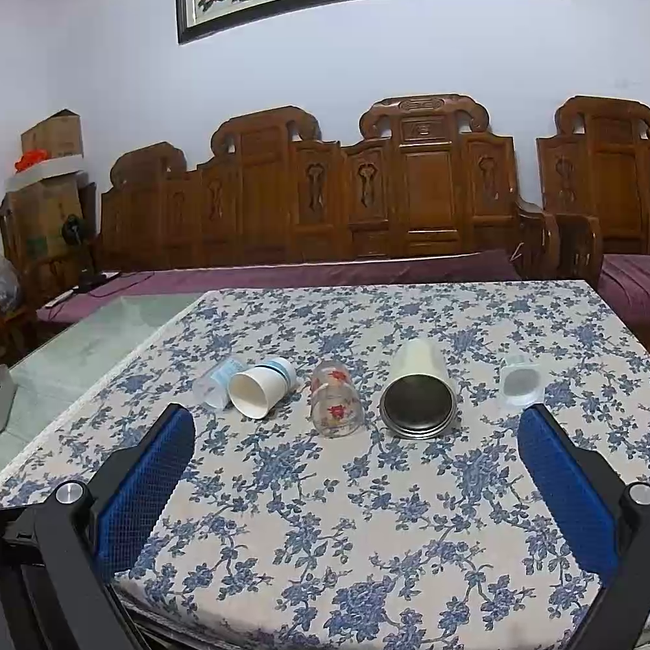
**Question:** the white paper cup @ [255, 388] how wide
Options: 38 millimeters | 59 millimeters | 90 millimeters | 25 millimeters
**Answer:** 59 millimeters

**Question:** Which of the two, the blue floral cloth @ [366, 556] or the white paper cup @ [255, 388], is further from the camera?
Options: the blue floral cloth | the white paper cup
**Answer:** the white paper cup

**Question:** What's the as-the-crow-flies distance from the blue floral cloth @ [366, 556] to the white paper cup @ [255, 388]?
Options: 172 millimeters | 275 millimeters | 107 millimeters | 441 millimeters
**Answer:** 275 millimeters

